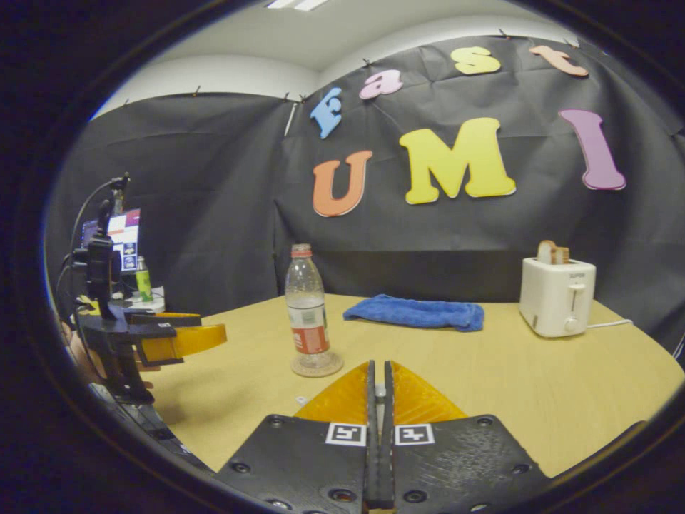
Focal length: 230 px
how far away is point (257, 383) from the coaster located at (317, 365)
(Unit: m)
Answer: 0.110 metres
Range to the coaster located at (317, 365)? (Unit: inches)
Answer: 13.6 inches
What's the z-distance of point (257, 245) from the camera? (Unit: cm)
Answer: 113.9 centimetres
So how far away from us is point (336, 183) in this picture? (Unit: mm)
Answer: 956 millimetres
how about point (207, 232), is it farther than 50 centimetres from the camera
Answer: yes
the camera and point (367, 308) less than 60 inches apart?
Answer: yes
